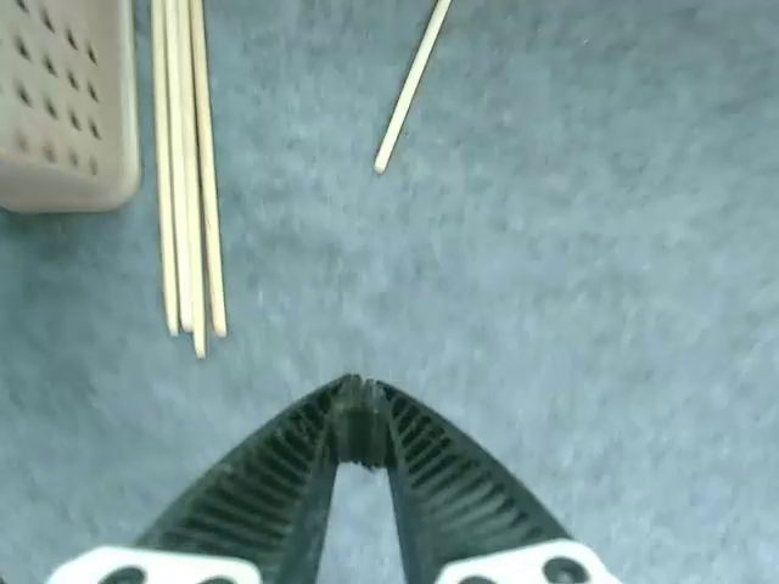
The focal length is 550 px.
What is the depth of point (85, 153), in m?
0.225
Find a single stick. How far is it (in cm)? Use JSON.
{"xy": [412, 84], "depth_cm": 26.1}
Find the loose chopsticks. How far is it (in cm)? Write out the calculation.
Pixel: (183, 170)
Endpoints: (158, 180), (214, 176)
Apparent span = sqrt((214 - 158)^2 + (180 - 176)^2) = 56 px
Physical span ≈ 2.6 cm
Distance from the camera = focal length * physical span / apparent span = 550 * 2.6 / 56 = 25.5 cm
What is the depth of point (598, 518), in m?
0.267
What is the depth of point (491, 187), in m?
0.263
